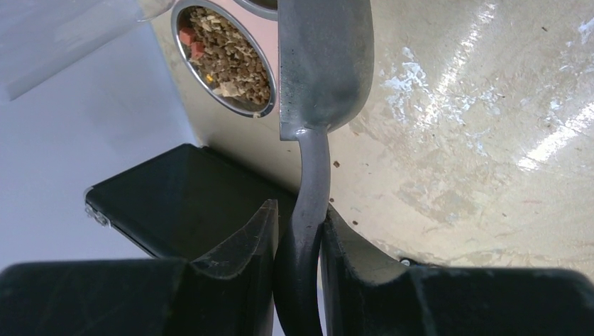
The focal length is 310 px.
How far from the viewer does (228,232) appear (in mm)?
445

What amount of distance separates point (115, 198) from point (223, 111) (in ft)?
0.68

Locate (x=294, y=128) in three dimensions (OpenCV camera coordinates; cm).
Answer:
(-0.1, -1.6, 12.3)

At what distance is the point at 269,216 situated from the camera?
122 millimetres

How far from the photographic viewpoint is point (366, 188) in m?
0.43

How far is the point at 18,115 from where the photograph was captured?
38.1 cm

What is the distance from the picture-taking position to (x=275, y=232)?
0.416ft

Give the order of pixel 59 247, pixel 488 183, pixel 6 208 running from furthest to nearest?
1. pixel 59 247
2. pixel 6 208
3. pixel 488 183

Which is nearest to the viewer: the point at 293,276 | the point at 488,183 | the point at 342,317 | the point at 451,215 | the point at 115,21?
the point at 342,317

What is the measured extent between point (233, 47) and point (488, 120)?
24.5 centimetres

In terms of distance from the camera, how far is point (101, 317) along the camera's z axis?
0.03 meters

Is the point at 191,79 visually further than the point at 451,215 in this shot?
Yes

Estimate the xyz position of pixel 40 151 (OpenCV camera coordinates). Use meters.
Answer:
(-0.353, -0.023, 0.424)

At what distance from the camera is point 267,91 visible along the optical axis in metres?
0.33

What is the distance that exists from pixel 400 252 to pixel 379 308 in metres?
0.49

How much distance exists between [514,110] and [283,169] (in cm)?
35.4

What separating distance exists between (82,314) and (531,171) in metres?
0.32

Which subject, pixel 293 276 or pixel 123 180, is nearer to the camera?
pixel 293 276

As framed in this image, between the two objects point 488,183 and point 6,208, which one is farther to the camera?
point 6,208

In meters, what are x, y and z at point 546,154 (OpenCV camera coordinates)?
(0.201, -0.011, 0.242)

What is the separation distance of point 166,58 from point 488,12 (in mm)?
446

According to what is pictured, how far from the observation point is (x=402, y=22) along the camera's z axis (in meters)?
0.23

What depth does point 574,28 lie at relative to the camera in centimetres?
17.8
